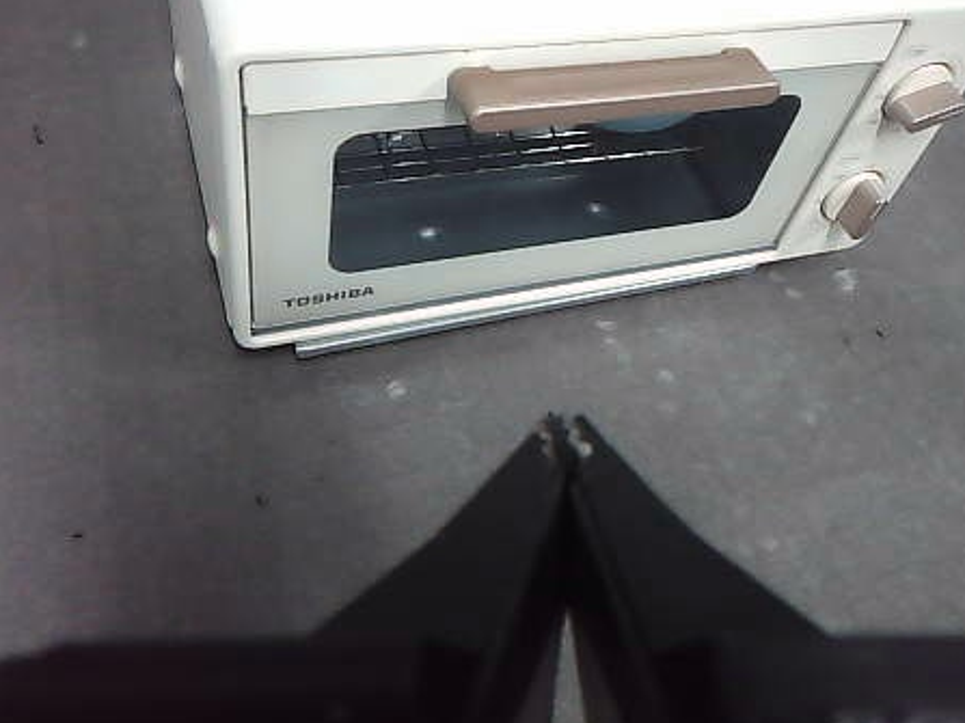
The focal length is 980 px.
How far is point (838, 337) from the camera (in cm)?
58.0
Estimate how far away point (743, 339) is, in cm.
56.4
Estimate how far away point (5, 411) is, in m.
0.45
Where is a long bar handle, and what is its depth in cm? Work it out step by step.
Position in the image: (616, 89)
Edges: (448, 103), (775, 79)
Span in the image = √((775 - 448)² + (103 - 79)²) = 328 px
True span ≈ 13.8 cm
Depth = focal length · true span / span in the image = 980 · 13.8 / 328 = 41.2 cm
